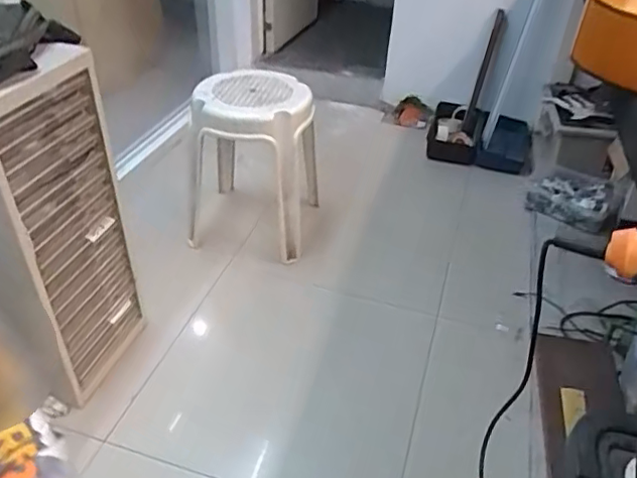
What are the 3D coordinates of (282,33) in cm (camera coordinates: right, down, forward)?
(-15.4, -88.2, 247.2)

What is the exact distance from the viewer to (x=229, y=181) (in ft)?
5.89

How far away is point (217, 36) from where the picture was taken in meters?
2.24

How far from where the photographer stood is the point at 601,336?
1516 millimetres

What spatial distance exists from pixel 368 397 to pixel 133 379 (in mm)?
876

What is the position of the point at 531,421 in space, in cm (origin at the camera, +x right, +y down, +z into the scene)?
(47.1, 40.2, 127.0)

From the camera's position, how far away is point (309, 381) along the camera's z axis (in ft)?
6.84

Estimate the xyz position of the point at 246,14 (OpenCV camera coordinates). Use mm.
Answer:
(-269, -838, 2146)

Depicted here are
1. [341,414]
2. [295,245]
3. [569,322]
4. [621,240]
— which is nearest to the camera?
[621,240]

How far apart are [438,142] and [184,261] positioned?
1.15 meters

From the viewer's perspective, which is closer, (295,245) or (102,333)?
(102,333)

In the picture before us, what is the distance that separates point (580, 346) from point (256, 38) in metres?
1.62

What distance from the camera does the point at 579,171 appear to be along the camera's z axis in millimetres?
2112

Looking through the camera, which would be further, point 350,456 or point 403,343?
point 350,456

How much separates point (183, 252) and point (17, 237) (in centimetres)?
71.9

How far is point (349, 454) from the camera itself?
2080mm

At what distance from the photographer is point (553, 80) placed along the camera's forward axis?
2529mm

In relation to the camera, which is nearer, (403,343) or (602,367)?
(602,367)

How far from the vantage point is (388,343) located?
6.057ft

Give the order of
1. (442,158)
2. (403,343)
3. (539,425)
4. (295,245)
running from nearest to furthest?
(539,425) → (295,245) → (403,343) → (442,158)

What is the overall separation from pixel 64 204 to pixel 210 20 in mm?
1455

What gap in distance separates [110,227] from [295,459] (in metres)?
1.34

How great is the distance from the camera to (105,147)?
1.12 meters
